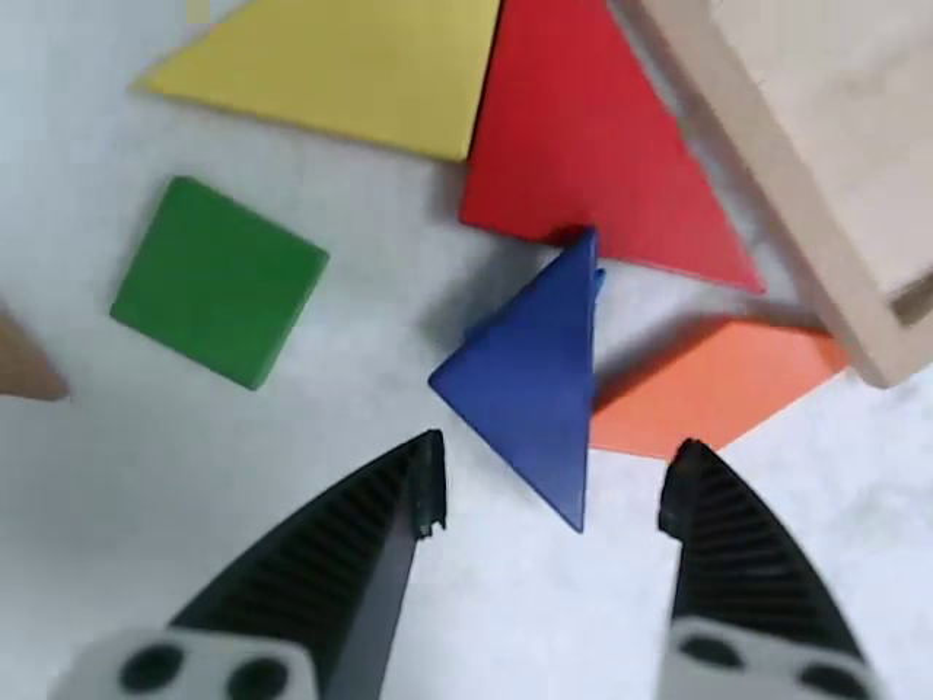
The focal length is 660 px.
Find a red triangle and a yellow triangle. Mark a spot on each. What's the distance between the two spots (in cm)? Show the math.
Red triangle: at (578, 145), depth ~ 13.9 cm
Yellow triangle: at (384, 72), depth ~ 13.4 cm
Gap in the image plane ~ 4.2 cm
Depth gap = 13.9 - 13.4 = 0.5 cm
Distance = sqrt(gap in the image plane**2 + depth gap**2) = sqrt(4.2**2 + 0.5**2) = 4.2 cm
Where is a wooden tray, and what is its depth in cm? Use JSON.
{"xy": [814, 91], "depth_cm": 13.9}
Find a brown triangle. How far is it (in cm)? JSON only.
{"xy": [26, 372], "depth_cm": 14.8}
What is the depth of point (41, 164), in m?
0.141
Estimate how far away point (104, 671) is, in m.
0.068
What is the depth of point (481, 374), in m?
0.138
